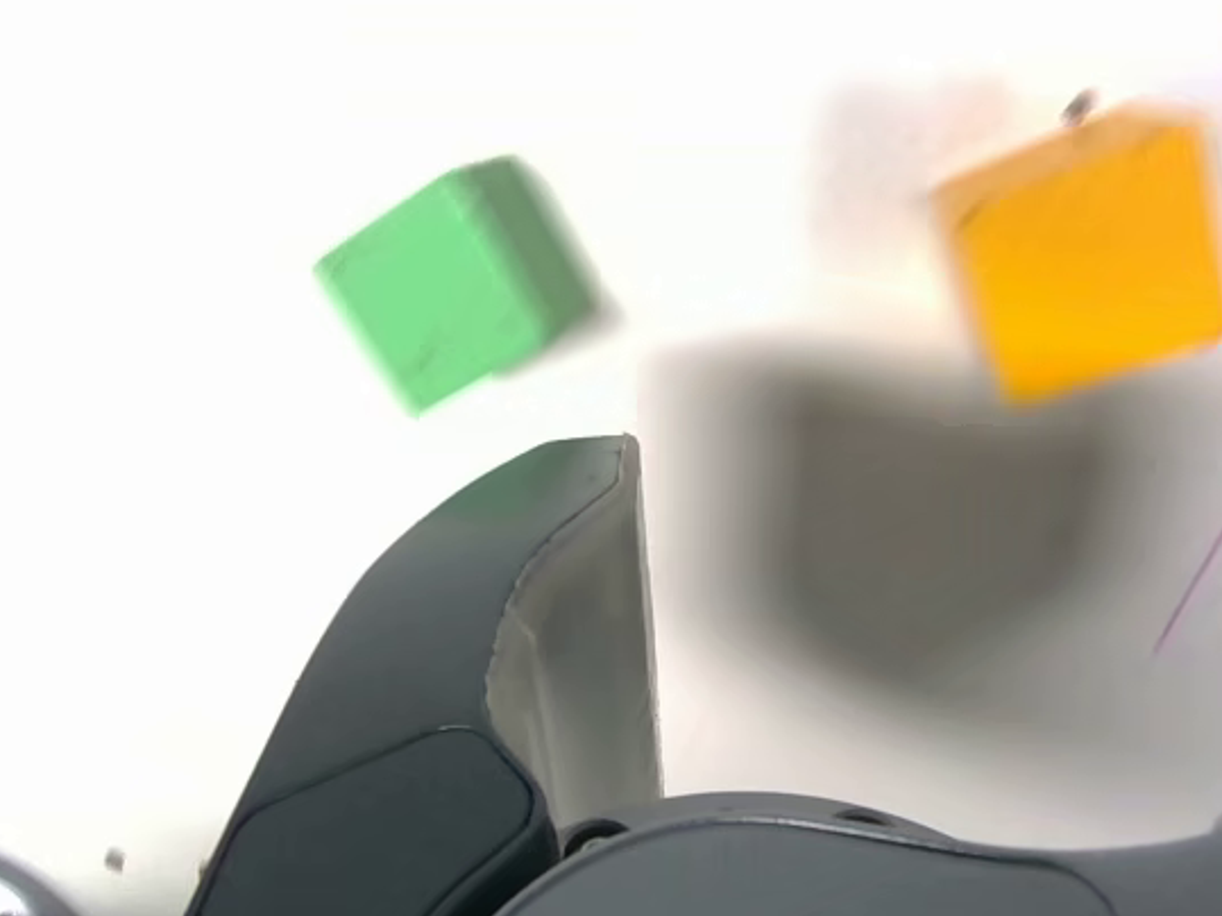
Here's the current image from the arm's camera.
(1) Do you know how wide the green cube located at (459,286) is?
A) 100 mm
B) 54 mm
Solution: B) 54 mm
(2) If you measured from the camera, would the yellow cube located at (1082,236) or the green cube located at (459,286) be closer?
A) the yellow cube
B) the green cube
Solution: A) the yellow cube
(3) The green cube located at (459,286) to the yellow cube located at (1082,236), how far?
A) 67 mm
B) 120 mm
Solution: B) 120 mm
